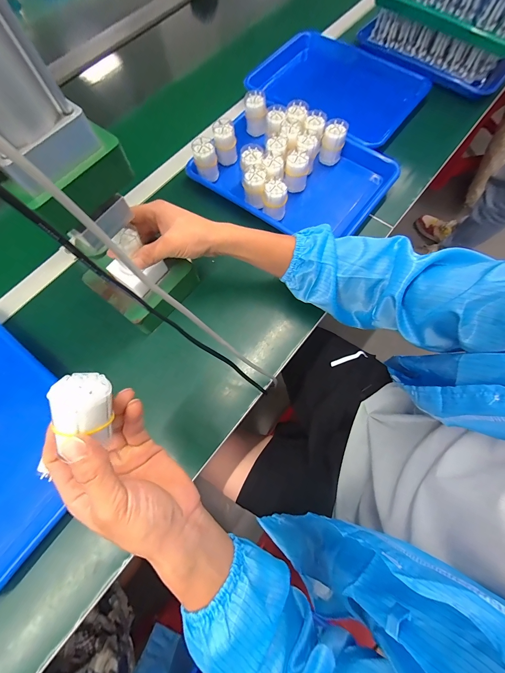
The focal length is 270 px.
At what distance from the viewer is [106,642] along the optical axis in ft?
1.620

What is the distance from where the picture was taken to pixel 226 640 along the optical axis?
0.725 ft

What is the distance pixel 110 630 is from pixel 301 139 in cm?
96.0

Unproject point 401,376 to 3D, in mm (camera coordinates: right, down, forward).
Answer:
(291, 77, 533)

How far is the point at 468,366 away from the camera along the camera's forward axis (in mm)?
284

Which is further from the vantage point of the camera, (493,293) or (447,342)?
(447,342)

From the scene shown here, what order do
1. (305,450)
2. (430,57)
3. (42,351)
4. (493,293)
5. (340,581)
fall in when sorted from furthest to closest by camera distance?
(430,57), (305,450), (42,351), (340,581), (493,293)

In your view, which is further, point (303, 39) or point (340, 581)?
point (303, 39)

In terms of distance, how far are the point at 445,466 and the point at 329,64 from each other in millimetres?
921

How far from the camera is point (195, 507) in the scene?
0.242m

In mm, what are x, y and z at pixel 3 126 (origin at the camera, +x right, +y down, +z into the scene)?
(-168, -142, 185)

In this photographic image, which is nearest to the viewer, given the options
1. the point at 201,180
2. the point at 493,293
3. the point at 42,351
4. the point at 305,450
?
the point at 493,293

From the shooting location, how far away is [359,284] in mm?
358

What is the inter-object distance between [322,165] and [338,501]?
61.8 cm

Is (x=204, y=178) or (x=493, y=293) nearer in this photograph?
(x=493, y=293)

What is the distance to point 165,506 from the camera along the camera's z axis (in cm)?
21.5

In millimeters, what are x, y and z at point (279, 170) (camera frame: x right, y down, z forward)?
(45, -276, 454)

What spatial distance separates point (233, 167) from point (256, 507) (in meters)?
0.661

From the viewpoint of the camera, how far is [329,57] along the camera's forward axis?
674mm

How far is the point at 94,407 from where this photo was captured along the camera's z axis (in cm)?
19.5

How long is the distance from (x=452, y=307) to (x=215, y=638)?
363 millimetres

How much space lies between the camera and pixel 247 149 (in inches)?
18.41

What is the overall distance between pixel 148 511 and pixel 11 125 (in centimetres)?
28.8
